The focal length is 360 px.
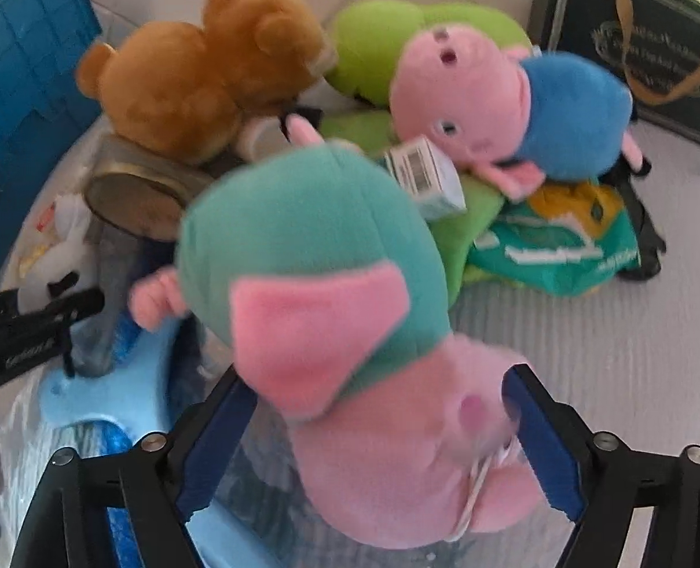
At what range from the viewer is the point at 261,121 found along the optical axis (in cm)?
25.6

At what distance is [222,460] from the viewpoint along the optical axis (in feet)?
0.28

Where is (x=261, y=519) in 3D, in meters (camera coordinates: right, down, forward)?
(-0.057, 0.145, 0.181)

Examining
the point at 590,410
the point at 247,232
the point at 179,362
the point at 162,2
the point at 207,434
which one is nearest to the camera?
the point at 207,434

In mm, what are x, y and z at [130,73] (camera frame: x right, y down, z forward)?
(-159, -145, 184)

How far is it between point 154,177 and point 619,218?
12.29 inches

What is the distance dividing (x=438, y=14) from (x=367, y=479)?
358mm

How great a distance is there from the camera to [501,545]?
0.15m

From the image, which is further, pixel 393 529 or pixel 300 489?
pixel 300 489

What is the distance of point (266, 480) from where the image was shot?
19.4cm

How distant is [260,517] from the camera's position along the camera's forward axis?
18.1 cm

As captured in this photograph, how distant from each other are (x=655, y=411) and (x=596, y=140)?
0.19 m

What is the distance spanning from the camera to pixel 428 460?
108mm

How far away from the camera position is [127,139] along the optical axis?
0.20 meters

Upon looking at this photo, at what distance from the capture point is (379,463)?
111mm

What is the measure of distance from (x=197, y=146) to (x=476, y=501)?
0.873ft

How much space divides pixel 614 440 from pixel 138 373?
0.24 meters

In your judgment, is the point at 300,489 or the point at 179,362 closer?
the point at 300,489

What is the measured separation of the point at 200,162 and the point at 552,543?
0.36m

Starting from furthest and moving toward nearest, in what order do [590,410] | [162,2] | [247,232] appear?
1. [162,2]
2. [590,410]
3. [247,232]

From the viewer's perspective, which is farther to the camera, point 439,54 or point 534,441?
point 439,54

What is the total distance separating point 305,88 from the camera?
0.749 feet

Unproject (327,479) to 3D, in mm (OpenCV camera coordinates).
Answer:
(-9, 70, 115)
